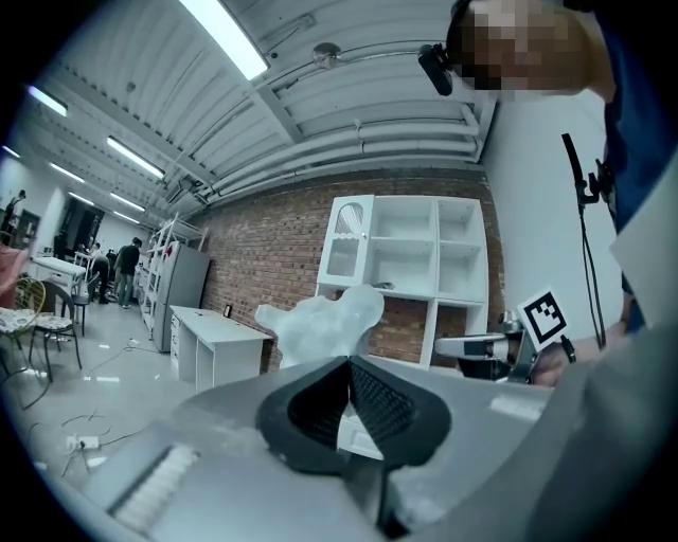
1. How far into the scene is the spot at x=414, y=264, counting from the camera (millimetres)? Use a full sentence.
Seen from the camera, the spot at x=414, y=264 lies at a depth of 1032 millimetres.
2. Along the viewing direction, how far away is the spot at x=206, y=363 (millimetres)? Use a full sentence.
The spot at x=206, y=363 appears at a camera distance of 923 millimetres.
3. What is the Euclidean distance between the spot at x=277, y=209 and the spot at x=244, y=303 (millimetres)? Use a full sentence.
A straight line from the spot at x=277, y=209 to the spot at x=244, y=303 would be 1145 millimetres long.
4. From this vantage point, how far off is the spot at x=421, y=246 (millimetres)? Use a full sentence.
The range from the camera to the spot at x=421, y=246 is 914 millimetres.
